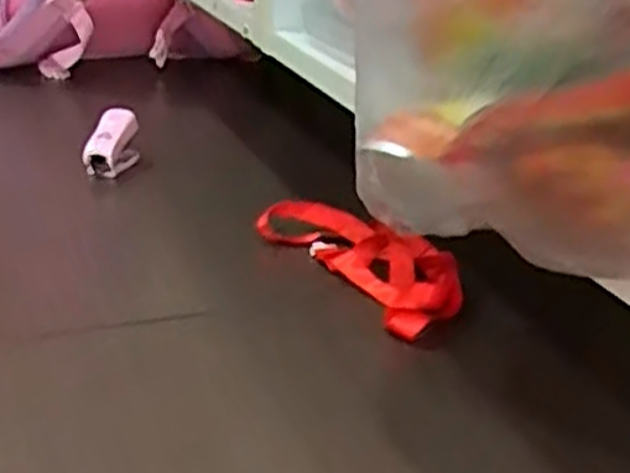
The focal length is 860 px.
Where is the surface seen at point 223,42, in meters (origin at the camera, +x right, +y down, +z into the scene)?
(-0.110, -0.232, 1.024)

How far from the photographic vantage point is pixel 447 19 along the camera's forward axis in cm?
23.0

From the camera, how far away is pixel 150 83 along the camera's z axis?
0.985 m

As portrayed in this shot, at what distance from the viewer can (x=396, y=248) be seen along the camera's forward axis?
1.764 feet

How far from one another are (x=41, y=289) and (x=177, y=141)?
176 mm

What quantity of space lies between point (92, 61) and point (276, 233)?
1.613 feet

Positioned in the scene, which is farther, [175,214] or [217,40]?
[217,40]

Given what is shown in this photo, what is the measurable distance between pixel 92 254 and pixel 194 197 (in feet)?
0.333

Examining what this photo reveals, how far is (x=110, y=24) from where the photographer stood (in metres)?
0.959

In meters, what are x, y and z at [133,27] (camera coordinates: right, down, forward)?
(-0.210, -0.241, 0.989)

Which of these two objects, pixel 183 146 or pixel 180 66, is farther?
pixel 180 66

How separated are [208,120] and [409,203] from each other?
2.056ft

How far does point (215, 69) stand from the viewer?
1.002 m

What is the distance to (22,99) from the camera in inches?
37.15

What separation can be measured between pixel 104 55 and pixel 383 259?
0.567m

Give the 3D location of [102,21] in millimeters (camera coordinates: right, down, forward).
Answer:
(-233, -235, 937)

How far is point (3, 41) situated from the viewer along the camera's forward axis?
0.881 m

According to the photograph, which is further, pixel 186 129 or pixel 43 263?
pixel 186 129

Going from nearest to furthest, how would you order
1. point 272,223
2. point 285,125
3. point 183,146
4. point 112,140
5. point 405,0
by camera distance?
1. point 405,0
2. point 272,223
3. point 112,140
4. point 183,146
5. point 285,125

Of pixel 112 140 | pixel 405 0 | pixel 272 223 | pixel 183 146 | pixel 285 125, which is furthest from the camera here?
pixel 285 125

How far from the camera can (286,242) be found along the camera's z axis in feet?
1.869

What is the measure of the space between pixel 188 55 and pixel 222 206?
0.293m

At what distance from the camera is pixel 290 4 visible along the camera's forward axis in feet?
1.782
